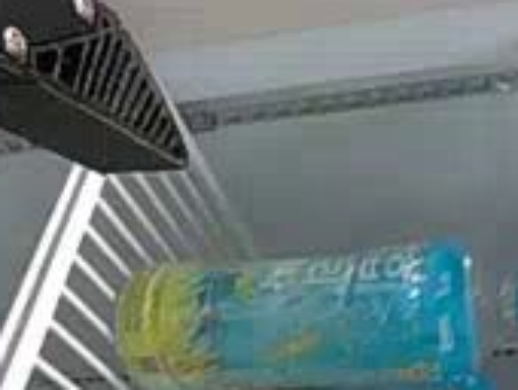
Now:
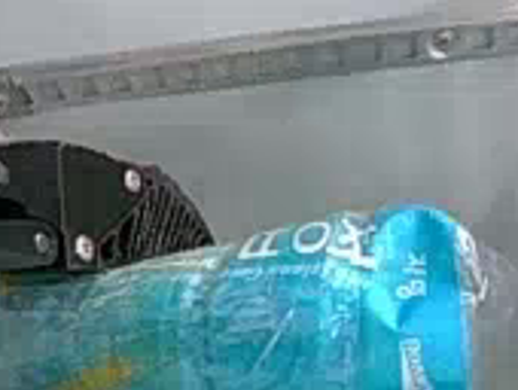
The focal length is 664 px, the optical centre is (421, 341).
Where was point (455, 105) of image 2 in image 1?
[514, 118]
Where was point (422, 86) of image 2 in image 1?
[493, 106]
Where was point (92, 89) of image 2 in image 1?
[261, 114]
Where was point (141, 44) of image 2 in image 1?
[298, 83]
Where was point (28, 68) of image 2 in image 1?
[217, 100]
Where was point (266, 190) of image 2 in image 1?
[374, 176]
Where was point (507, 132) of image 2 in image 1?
out of view
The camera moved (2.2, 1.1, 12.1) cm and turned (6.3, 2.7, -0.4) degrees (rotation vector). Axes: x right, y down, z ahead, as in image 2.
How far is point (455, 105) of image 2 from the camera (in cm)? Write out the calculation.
In image 1: (514, 118)
Lens distortion: small
Without the rotation = (514, 118) rotated by (-6.3, -2.7, 0.4) degrees = (481, 198)
Parallax in y = 198 - 105 = 93 px
Pixels from centre = 198 - 341 = -143 px
Depth = (focal length * move down - pixels from centre * move ahead) / parallax = (664 * 1.1 - (-143) * 12.1) / 93 = (730.4 - (-1730.3)) / 93 = 2460.7 / 93 = 26.5 cm
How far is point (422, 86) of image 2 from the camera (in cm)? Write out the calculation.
In image 1: (493, 106)
Lens distortion: small
Without the rotation = (493, 106) rotated by (-6.3, -2.7, 0.4) degrees = (461, 187)
Parallax in y = 187 - 86 = 101 px
Pixels from centre = 187 - 341 = -154 px
Depth = (focal length * move down - pixels from centre * move ahead) / parallax = (664 * 1.1 - (-154) * 12.1) / 101 = (730.4 - (-1863.4)) / 101 = 2593.8 / 101 = 25.7 cm
